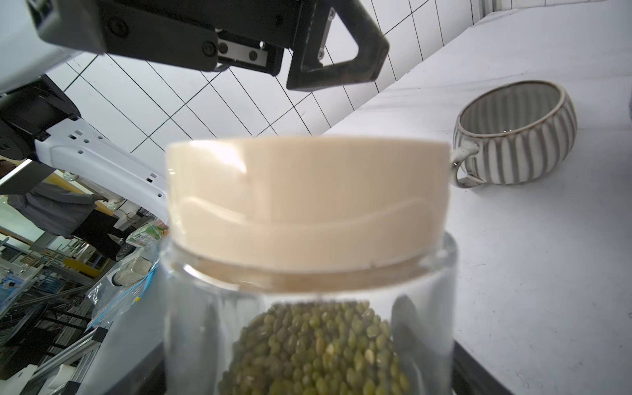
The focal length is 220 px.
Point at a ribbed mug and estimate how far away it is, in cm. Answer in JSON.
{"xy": [516, 133], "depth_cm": 21.2}
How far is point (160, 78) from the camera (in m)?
0.53
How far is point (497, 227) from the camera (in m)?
0.24
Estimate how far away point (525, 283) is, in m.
0.20
